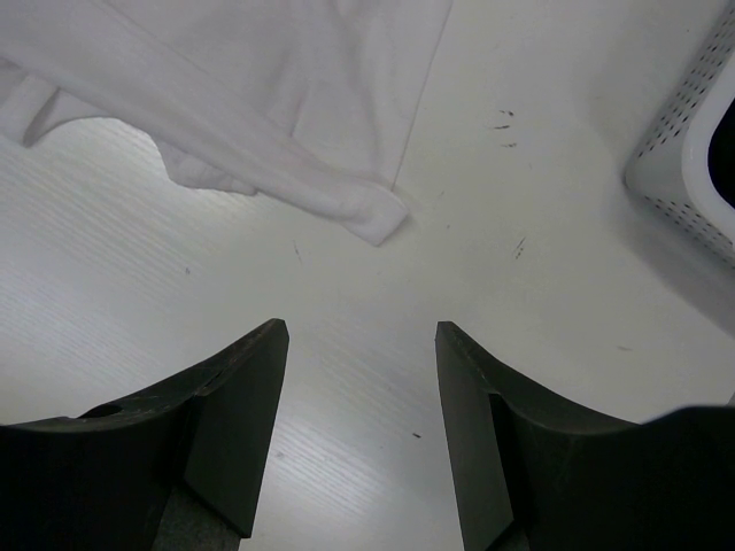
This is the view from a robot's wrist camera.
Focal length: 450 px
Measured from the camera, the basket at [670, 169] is 264 mm away.
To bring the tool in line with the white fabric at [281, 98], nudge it left.
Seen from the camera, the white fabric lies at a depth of 294 mm.
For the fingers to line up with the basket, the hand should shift 178 mm right.
